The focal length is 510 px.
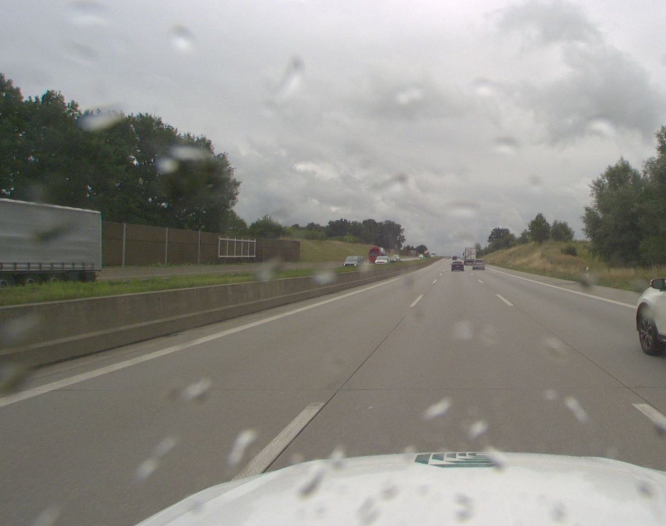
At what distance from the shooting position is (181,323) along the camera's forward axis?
13292 millimetres

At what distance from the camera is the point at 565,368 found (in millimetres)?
6642

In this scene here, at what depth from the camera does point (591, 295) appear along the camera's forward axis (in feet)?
66.2

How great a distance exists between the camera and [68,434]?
5344mm

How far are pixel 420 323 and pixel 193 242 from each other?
46.2 m

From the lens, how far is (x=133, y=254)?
4676 centimetres

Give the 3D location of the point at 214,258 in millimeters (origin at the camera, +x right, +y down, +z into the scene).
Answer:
(-12039, -485, 60542)

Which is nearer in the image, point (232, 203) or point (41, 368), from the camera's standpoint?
point (41, 368)

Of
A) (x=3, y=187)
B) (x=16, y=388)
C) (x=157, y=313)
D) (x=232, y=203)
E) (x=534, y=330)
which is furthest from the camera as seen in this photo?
(x=232, y=203)

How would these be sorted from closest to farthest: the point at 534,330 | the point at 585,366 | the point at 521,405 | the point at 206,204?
the point at 521,405, the point at 585,366, the point at 534,330, the point at 206,204

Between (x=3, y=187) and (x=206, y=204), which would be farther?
(x=206, y=204)

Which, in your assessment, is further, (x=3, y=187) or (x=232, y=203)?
(x=232, y=203)

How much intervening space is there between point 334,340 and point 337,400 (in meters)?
4.48

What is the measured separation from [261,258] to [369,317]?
197ft

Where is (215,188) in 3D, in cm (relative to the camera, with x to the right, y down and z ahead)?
(-1310, -885, 6651)

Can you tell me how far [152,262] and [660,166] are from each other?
45.7 m

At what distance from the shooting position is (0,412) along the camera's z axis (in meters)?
6.34

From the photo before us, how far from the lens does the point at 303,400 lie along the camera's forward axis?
5.90 meters

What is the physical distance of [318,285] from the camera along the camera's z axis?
988 inches

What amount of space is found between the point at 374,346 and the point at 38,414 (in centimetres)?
500

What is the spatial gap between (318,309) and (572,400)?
12.5 meters

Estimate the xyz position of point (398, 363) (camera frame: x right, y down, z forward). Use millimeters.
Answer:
(1040, 1501, 7709)

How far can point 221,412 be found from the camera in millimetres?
5703
